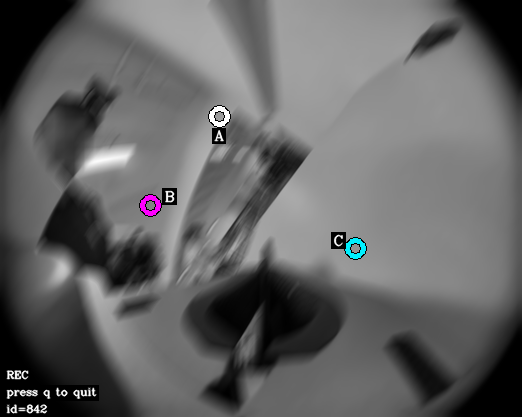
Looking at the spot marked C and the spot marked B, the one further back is the spot marked B.
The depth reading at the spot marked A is 1.76m.
